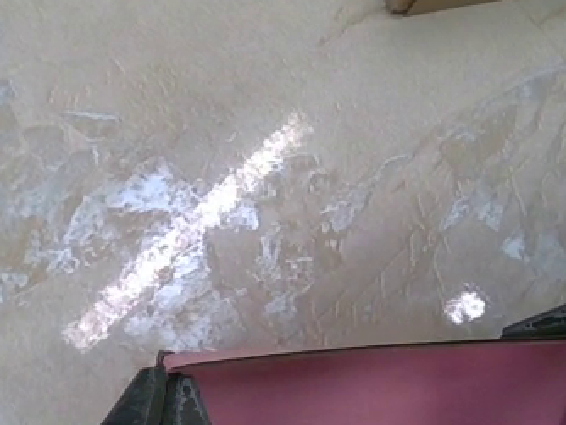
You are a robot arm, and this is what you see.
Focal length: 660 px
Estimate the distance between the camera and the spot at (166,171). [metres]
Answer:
0.254 meters from the camera.
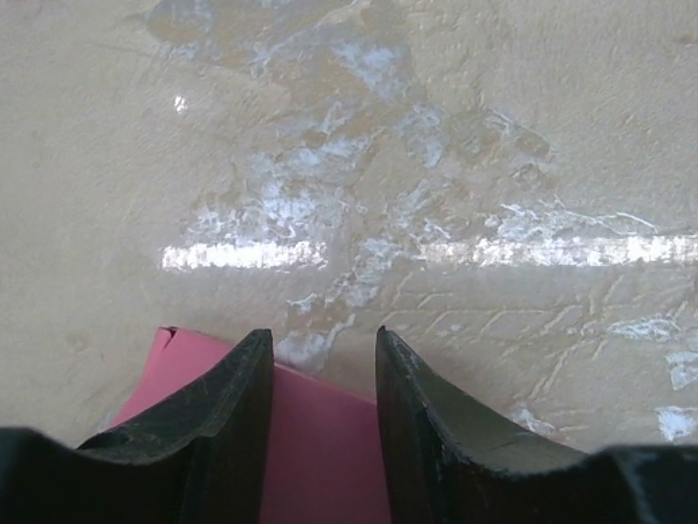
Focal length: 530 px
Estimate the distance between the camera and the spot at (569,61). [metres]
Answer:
0.169 meters from the camera.
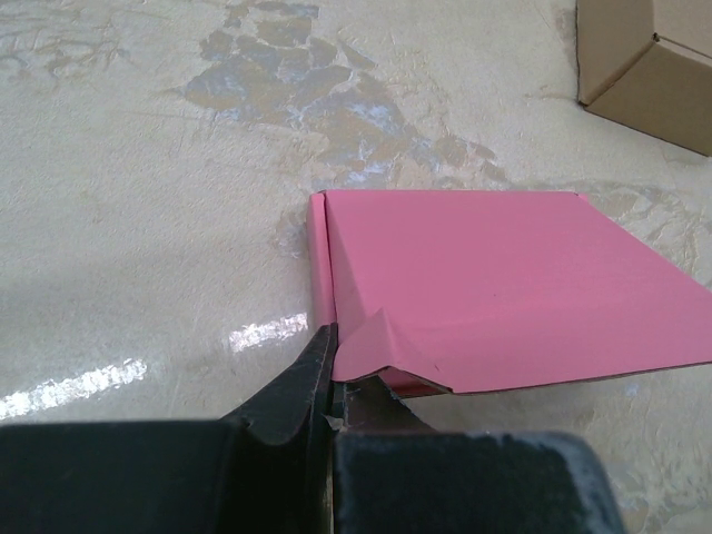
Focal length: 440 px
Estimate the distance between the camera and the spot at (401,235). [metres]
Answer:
0.148 meters from the camera.
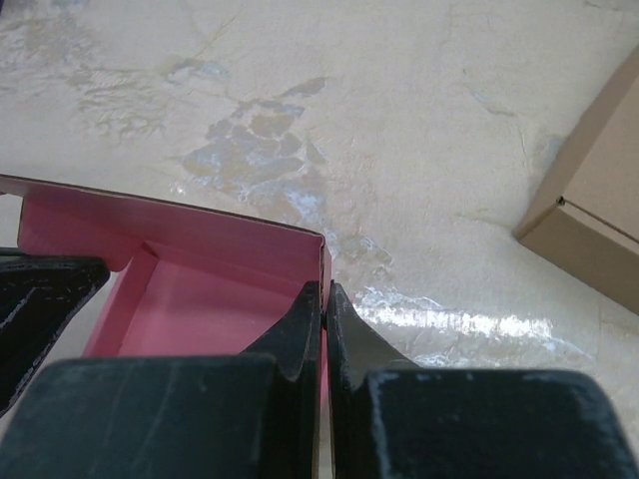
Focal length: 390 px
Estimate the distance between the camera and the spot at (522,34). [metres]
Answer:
0.278 meters from the camera.
